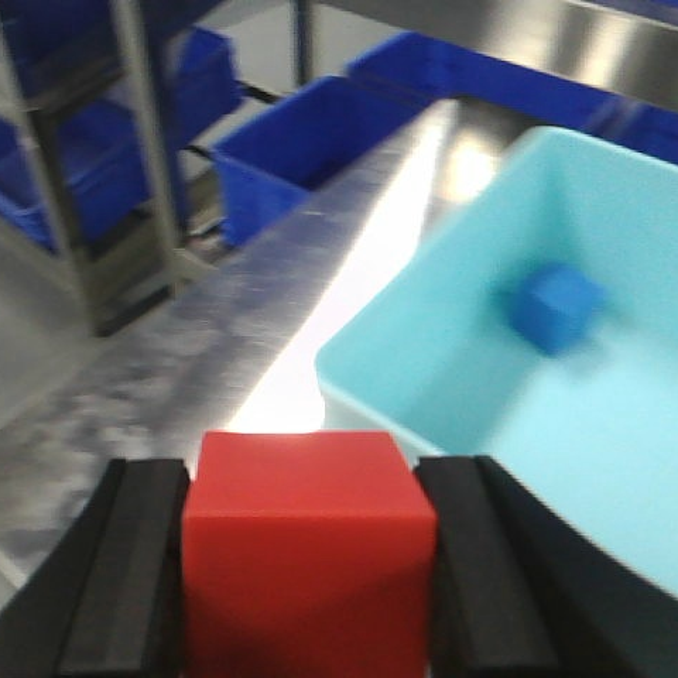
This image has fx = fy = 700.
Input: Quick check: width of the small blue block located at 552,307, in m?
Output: 0.052 meters
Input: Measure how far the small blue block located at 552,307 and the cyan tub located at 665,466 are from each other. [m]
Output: 0.099 meters
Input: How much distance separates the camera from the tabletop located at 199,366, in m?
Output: 0.411 meters
